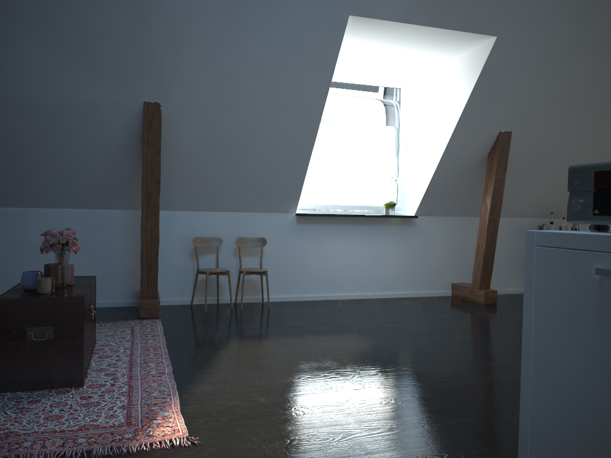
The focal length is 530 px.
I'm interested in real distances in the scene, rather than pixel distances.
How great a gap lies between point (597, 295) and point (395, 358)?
7.26 feet

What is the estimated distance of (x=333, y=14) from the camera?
4.30m

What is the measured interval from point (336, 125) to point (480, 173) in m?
16.8

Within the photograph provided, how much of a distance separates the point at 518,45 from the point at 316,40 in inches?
76.3

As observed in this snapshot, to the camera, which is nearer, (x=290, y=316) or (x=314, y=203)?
(x=290, y=316)

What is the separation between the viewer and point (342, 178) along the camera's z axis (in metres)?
22.4

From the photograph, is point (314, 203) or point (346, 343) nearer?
point (346, 343)

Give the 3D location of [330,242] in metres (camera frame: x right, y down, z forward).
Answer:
(0.27, 0.15, 5.85)

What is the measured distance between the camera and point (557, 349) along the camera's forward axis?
157 centimetres

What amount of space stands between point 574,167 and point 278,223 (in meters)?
4.16

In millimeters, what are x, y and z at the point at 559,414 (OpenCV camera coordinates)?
(749, 548, 1561)

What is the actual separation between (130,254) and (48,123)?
146 centimetres

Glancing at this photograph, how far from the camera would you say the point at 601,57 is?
17.0 feet

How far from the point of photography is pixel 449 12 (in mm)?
4510

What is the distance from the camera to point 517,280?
6645mm

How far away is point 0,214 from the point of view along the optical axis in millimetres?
4851

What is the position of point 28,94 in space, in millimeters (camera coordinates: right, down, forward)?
(-2194, -1067, 4197)

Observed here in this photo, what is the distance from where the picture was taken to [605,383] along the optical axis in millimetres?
1411

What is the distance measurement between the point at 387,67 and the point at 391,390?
13.1ft

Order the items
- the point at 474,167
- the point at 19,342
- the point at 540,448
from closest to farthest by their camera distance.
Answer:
the point at 540,448 → the point at 19,342 → the point at 474,167

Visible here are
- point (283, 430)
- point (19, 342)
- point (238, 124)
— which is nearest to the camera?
point (283, 430)

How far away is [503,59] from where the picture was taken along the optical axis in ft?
16.3

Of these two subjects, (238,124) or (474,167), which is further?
(474,167)
